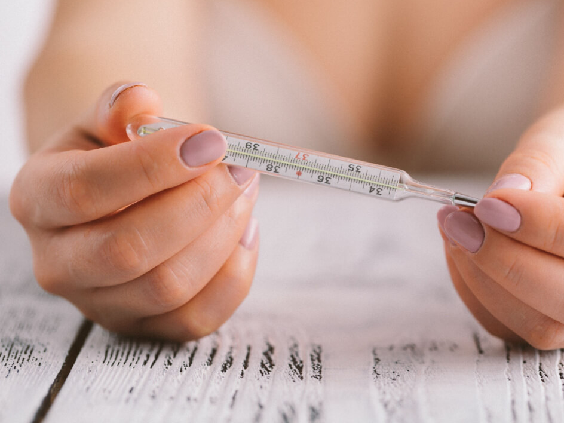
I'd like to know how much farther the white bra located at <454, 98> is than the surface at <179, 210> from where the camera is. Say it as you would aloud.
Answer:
Twenty-two centimetres
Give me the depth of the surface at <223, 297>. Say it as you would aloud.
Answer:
Twenty-five centimetres
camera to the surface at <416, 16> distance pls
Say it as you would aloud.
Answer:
Forty-three centimetres
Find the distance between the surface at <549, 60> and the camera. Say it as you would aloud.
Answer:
Forty-six centimetres
